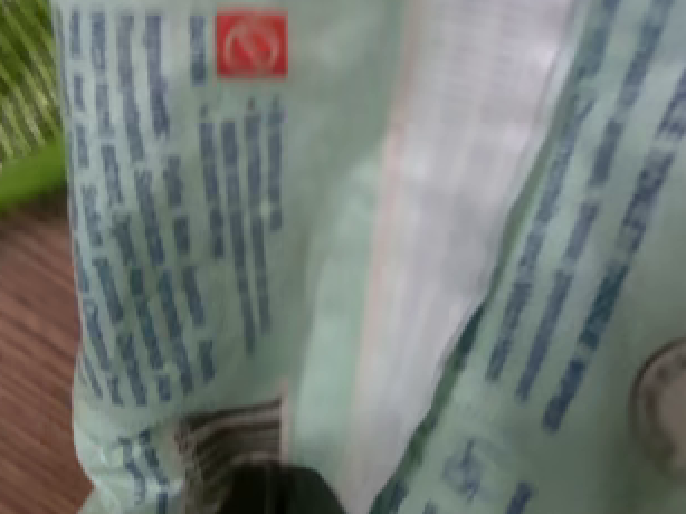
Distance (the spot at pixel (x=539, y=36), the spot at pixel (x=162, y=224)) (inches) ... 2.0
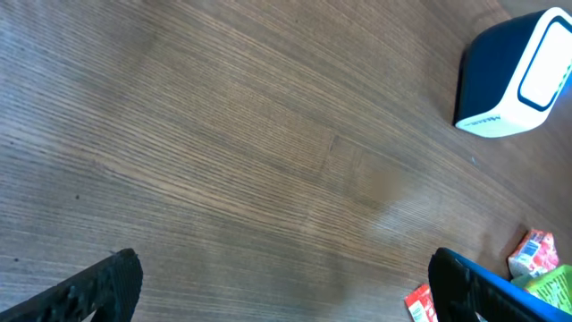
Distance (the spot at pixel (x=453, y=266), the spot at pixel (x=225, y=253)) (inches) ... 6.9
